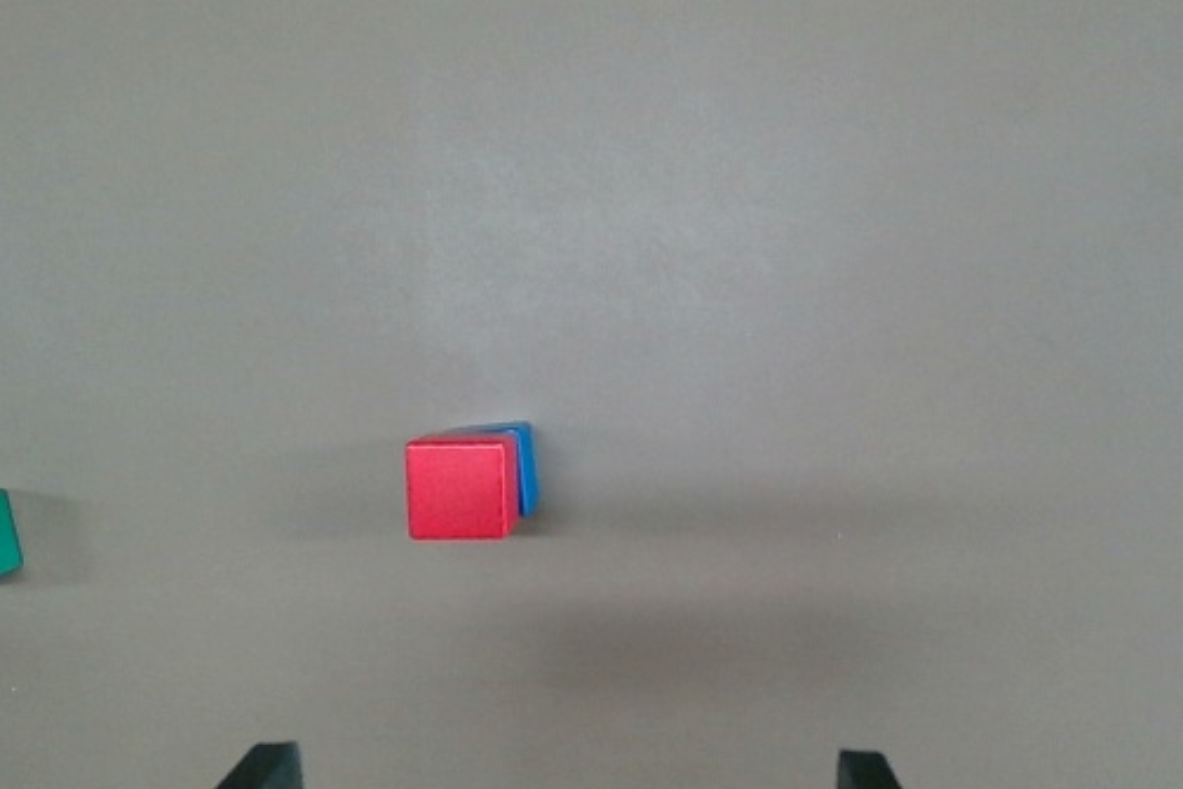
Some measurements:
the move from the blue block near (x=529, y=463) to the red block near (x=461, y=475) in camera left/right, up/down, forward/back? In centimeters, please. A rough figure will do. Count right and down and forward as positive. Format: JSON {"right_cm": -2, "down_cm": 0, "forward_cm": -8}
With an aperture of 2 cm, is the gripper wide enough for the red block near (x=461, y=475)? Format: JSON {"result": false}
